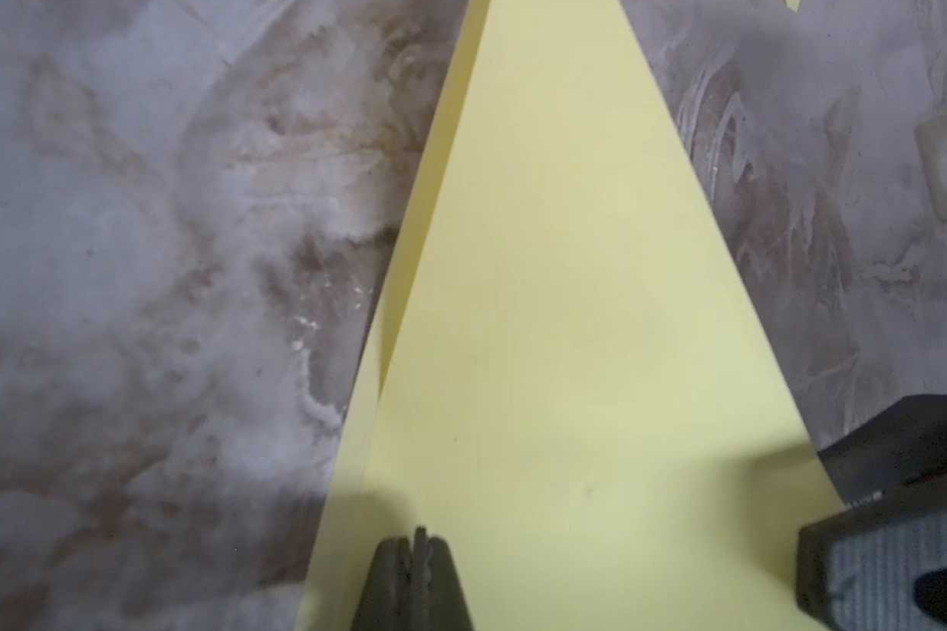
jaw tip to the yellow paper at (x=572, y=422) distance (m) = 0.042
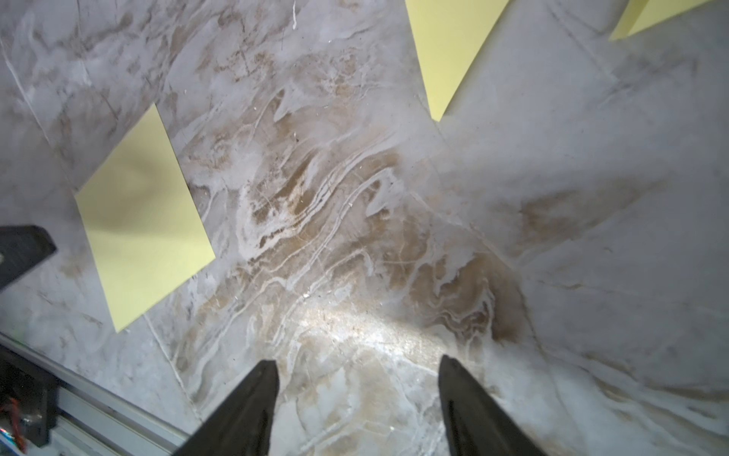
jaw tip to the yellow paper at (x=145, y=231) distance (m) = 0.241
